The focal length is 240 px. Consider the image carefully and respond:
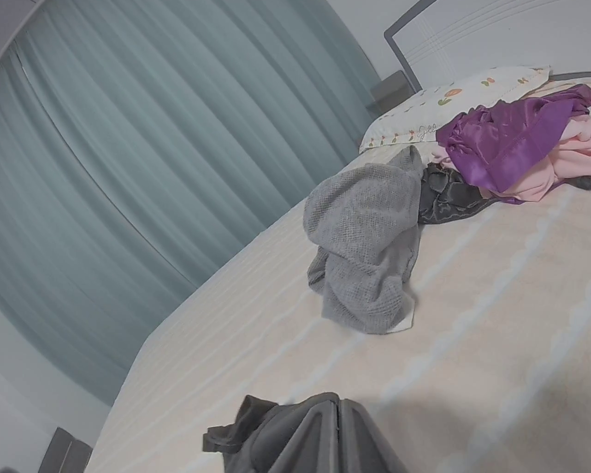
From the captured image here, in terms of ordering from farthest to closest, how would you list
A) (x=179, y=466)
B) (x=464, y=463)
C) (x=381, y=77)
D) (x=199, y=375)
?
(x=381, y=77) → (x=199, y=375) → (x=179, y=466) → (x=464, y=463)

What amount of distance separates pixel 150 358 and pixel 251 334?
70.3cm

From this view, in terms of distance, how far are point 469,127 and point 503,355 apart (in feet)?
0.932

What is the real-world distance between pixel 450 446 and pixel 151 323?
1.855 m

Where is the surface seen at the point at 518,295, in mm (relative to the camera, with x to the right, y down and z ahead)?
(182, 41, 140)

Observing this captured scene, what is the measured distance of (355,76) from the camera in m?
1.344

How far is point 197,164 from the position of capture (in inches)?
51.88

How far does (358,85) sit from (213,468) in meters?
1.749

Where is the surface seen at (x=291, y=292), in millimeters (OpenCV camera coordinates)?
(-9, 99, 417)

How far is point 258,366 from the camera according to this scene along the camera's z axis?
0.984 ft

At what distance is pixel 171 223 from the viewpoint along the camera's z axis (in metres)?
1.370

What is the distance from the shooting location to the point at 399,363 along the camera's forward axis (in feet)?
0.561

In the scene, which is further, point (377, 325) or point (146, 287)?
point (146, 287)

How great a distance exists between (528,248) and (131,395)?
1057 mm

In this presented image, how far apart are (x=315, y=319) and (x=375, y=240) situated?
137 millimetres

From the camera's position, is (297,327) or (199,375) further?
(199,375)

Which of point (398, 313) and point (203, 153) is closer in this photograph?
point (398, 313)

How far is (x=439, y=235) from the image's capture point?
27.5 cm

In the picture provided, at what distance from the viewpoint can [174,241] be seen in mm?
1397

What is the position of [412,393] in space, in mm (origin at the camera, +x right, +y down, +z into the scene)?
(87, 117, 141)

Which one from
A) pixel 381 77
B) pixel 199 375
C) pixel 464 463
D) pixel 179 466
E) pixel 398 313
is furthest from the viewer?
pixel 381 77

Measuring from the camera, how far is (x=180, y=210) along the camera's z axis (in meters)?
1.361

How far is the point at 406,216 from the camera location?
0.290 metres
